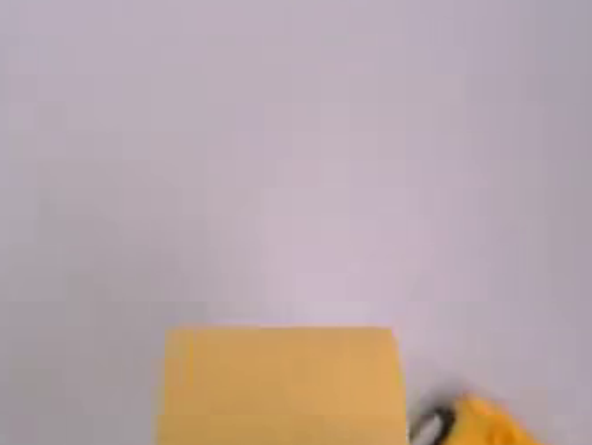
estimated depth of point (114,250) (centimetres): 26.3
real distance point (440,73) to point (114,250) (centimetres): 15.0
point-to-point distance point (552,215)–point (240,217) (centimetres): 12.9
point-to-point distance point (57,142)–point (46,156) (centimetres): 0.7
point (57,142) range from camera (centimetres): 26.5
